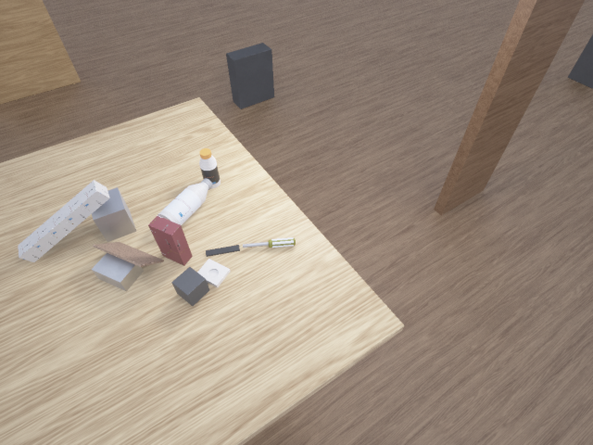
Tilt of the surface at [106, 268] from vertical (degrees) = 90
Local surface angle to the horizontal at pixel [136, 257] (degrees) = 44
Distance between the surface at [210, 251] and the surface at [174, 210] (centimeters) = 14
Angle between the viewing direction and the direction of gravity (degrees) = 40
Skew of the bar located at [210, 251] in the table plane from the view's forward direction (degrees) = 78
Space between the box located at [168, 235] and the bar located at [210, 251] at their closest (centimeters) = 3
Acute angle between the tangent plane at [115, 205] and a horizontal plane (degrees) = 0
